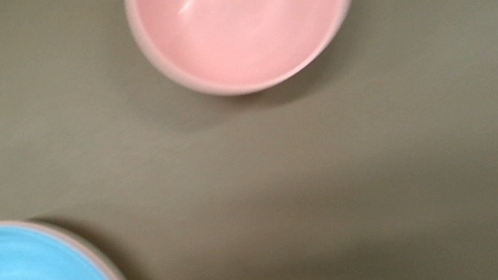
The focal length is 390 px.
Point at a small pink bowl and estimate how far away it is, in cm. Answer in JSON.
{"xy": [233, 9], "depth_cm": 27.7}
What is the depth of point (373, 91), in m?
0.277
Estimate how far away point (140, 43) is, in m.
0.246
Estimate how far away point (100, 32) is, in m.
0.304
